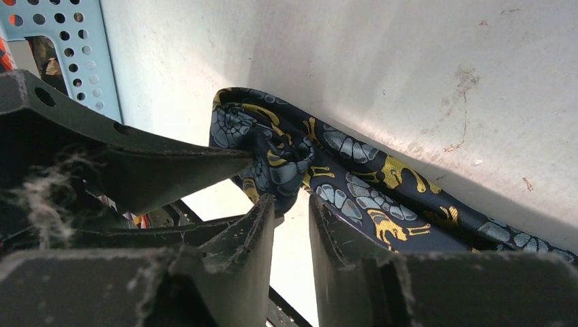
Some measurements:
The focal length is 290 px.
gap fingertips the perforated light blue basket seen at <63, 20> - 276 millimetres
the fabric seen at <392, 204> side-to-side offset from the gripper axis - 58 millimetres to the right
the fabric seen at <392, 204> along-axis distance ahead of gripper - 6 millimetres
